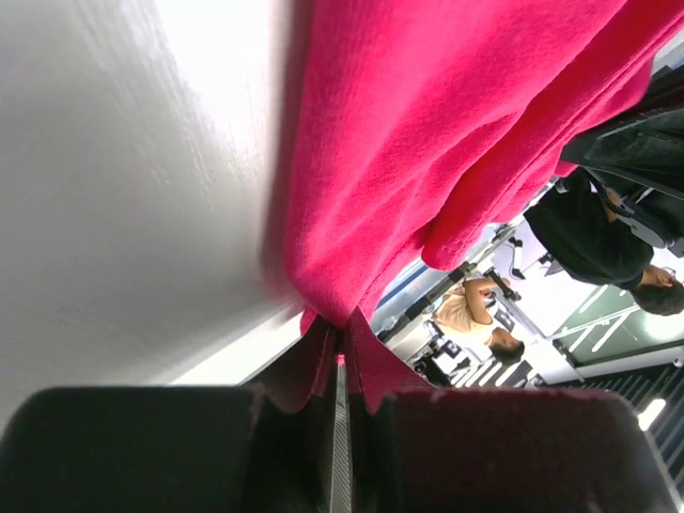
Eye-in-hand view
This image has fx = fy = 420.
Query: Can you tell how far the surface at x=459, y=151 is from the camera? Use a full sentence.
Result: The depth at the surface at x=459, y=151 is 104 mm.
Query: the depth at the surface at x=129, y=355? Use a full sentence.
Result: The picture puts the surface at x=129, y=355 at a depth of 89 mm.
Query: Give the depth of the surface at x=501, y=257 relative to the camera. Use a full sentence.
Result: The estimated depth of the surface at x=501, y=257 from the camera is 3586 mm.
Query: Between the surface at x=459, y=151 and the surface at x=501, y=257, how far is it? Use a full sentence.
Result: The straight-line distance between the surface at x=501, y=257 and the surface at x=459, y=151 is 3769 mm.
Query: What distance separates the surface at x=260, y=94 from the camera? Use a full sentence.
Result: From the viewpoint of this photo, the surface at x=260, y=94 is 49 mm away.
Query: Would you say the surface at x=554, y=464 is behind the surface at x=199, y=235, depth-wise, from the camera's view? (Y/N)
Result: N
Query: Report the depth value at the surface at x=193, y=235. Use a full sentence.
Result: The surface at x=193, y=235 lies at roughly 65 mm from the camera.
